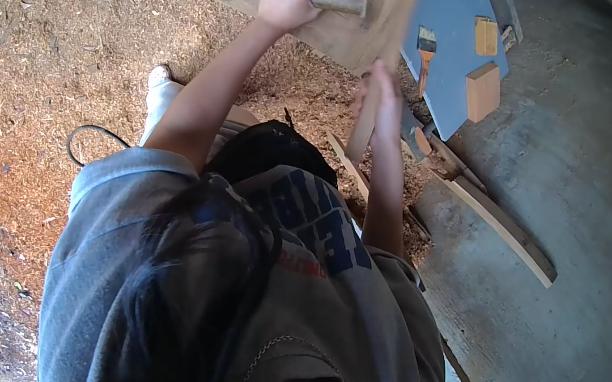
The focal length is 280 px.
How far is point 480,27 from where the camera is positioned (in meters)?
0.531

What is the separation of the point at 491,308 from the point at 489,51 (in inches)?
30.04

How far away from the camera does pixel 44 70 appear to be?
0.661 m

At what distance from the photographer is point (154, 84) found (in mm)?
941

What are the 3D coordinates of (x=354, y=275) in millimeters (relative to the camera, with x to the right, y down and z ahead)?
(43, 71, 226)

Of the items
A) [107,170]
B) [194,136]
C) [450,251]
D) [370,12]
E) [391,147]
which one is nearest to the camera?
[107,170]

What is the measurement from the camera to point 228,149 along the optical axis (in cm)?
32.9

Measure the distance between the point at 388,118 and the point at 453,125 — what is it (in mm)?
518

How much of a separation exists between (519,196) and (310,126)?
851 millimetres

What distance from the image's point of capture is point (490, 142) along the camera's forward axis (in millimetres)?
913

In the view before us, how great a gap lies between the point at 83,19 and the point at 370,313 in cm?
135.5

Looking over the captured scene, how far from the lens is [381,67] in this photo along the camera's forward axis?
330 millimetres

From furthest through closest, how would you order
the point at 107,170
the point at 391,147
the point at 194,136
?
the point at 391,147 > the point at 194,136 > the point at 107,170

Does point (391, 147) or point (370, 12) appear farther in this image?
point (370, 12)

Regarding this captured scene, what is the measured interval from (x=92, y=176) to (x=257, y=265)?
160mm

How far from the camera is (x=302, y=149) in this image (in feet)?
1.125

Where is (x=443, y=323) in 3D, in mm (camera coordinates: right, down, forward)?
(475, 428, 756)

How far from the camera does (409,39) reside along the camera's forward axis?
53.0 centimetres

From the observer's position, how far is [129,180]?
180 mm

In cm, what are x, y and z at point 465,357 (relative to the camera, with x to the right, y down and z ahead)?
(52.8, 50.4, 63.7)

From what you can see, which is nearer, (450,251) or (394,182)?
(394,182)

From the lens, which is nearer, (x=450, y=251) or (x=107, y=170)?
(x=107, y=170)

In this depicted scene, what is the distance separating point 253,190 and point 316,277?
5.20 inches
